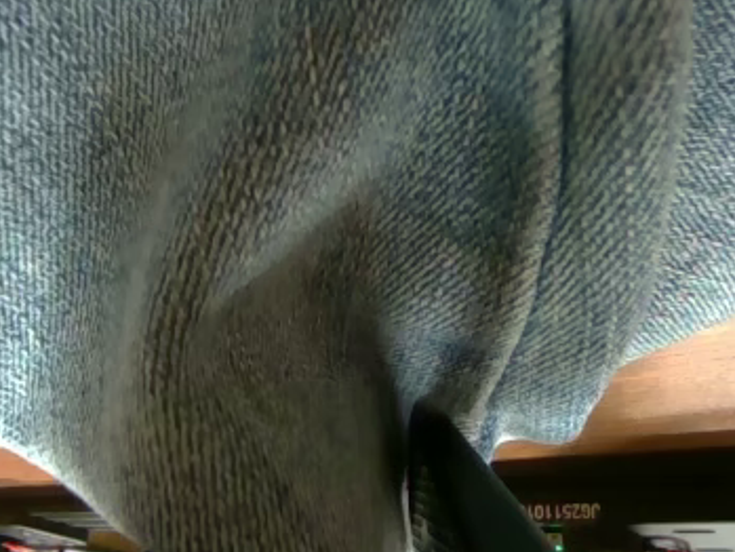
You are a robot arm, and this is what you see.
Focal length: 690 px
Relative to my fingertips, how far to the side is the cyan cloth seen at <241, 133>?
Left by 12 mm

